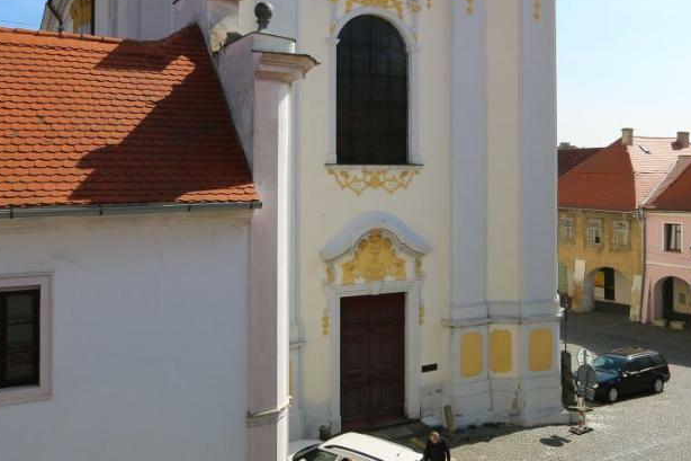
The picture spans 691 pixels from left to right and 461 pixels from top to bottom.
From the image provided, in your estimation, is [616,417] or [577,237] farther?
[577,237]

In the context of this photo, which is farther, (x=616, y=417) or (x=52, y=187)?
(x=616, y=417)

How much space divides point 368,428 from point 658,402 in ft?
27.6

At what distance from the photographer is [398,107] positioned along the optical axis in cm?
1606

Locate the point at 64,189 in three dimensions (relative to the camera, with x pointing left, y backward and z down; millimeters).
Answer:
(2679, -7319, -394)

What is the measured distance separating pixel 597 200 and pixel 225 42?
2686 centimetres

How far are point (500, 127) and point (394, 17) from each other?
343 cm

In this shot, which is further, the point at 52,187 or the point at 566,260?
the point at 566,260

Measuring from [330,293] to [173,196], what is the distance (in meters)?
7.68

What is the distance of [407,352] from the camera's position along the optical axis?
1613 cm

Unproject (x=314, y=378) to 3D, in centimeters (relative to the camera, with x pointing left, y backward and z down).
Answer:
(59, -1505, 288)

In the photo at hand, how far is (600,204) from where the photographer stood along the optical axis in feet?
108

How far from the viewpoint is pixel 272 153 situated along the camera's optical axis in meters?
8.61

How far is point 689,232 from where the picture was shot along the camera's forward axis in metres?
29.5

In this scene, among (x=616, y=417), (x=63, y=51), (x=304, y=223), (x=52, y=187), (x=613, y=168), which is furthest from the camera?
(x=613, y=168)

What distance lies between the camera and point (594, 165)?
34269 mm

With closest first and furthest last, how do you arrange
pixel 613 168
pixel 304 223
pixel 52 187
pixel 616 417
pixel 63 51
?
1. pixel 52 187
2. pixel 63 51
3. pixel 304 223
4. pixel 616 417
5. pixel 613 168

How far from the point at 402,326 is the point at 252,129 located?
8.53m

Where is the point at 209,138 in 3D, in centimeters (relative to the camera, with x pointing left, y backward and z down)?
(154, -870, -106)

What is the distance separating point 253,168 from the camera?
853 centimetres

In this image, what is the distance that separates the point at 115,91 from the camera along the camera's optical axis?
8.78 m

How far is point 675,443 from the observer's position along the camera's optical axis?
634 inches

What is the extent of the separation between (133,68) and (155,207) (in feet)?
8.04
